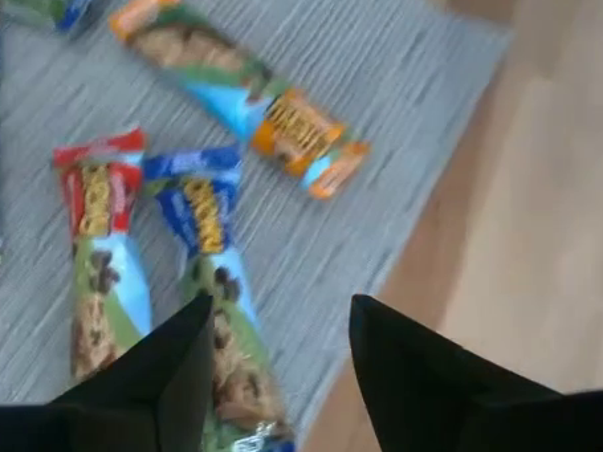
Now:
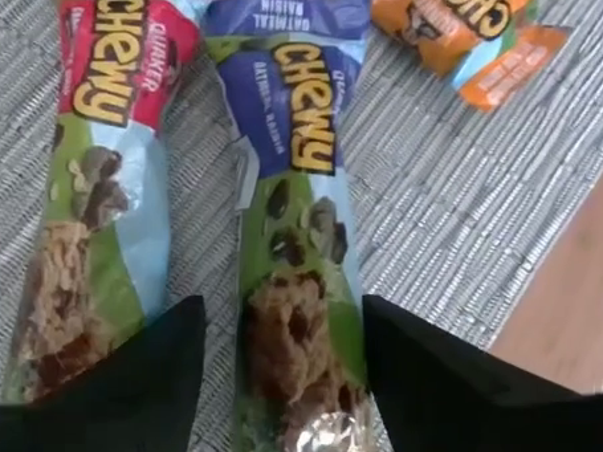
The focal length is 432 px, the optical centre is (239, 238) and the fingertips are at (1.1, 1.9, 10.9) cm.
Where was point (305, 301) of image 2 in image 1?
[219, 326]
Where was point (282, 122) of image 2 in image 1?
[192, 227]
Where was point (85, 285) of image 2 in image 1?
[106, 327]
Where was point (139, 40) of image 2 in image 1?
[109, 185]
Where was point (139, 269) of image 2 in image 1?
[134, 312]
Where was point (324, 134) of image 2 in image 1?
[216, 230]
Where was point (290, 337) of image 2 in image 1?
[215, 349]
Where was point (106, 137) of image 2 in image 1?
[101, 243]
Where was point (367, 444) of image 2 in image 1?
[274, 407]
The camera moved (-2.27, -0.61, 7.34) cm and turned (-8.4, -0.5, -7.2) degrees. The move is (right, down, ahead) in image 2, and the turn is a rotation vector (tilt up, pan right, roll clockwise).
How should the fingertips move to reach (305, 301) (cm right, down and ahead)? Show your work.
In image 1: (219, 326)
Lens distortion: small
Corrected for the turn = (219, 326) rotated by (8.4, 0.5, 7.2) degrees = (216, 259)
Shift in x = 216 - 305 = -89 px
Pixels from centre = 216 - 239 = -23 px
Depth = (focal length * move right - pixels from centre * move ahead) / shift = (432 * (-2.27) - (-23) * 7.34) / (-89) = (-980.64 - (-168.82)) / (-89) = -811.82 / (-89) = 9.1 cm
Right of the camera = (x - centre x) * depth / focal length = (305 - 239) * 9.1 / 432 = 1.4 cm
Down from the camera = (y - centre y) * depth / focal length = (301 - 238) * 9.1 / 432 = 1.3 cm
Offset = (right, down, depth) - fingertips = (1.4, 1.3, 9.1) - (1.1, 1.9, 10.9) = (0.3, -0.6, -1.8) cm
Between the fingers? maybe
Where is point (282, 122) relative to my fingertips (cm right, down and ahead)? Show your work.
In image 1: (192, 227)
Lens distortion: small
Corrected for the turn = (192, 227) rotated by (8.4, 0.5, 7.2) degrees = (201, 157)
Shift in x = 201 - 282 = -81 px
Pixels from centre = 201 - 239 = -38 px
Depth = (focal length * move right - pixels from centre * move ahead) / shift = (432 * (-2.27) - (-38) * 7.34) / (-81) = (-980.64 - (-278.92)) / (-81) = -701.72 / (-81) = 8.7 cm
Right of the camera = (x - centre x) * depth / focal length = (282 - 239) * 8.7 / 432 = 0.9 cm
Down from the camera = (y - centre y) * depth / focal length = (122 - 238) * 8.7 / 432 = -2.3 cm
Offset = (right, down, depth) - fingertips = (0.9, -2.3, 8.7) - (1.1, 1.9, 10.9) = (-0.2, -4.2, -2.2) cm
Between the fingers? no
